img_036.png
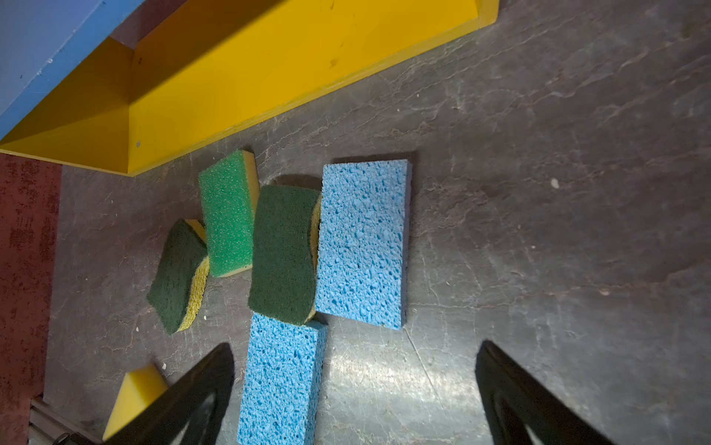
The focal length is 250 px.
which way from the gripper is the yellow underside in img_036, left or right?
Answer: left
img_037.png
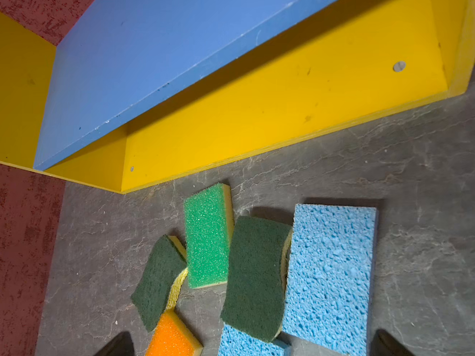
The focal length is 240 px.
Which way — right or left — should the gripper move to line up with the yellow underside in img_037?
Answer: right
